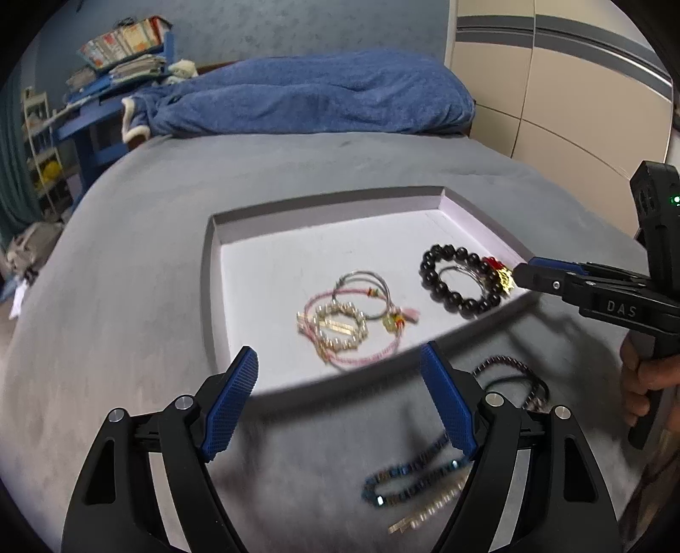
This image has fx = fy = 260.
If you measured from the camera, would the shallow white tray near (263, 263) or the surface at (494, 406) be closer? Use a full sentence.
Between the shallow white tray near (263, 263) and the surface at (494, 406), the one that comes first in depth is the surface at (494, 406).

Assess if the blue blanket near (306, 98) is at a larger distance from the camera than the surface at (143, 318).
Yes

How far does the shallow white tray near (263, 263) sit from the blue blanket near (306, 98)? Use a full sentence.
The shallow white tray near (263, 263) lies at a distance from the blue blanket near (306, 98) of about 0.820 m.

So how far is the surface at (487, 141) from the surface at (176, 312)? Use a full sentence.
The actual distance between the surface at (487, 141) and the surface at (176, 312) is close to 1.861 m.

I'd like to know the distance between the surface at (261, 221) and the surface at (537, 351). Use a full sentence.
The surface at (261, 221) and the surface at (537, 351) sit about 0.288 m from each other.

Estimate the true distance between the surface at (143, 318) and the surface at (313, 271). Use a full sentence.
The real-world distance between the surface at (143, 318) and the surface at (313, 271) is approximately 0.160 m.

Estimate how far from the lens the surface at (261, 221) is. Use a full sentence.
The surface at (261, 221) appears at a camera distance of 0.254 m.

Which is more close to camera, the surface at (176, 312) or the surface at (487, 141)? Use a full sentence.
In the comparison between the surface at (176, 312) and the surface at (487, 141), the closer to the camera is the surface at (176, 312).

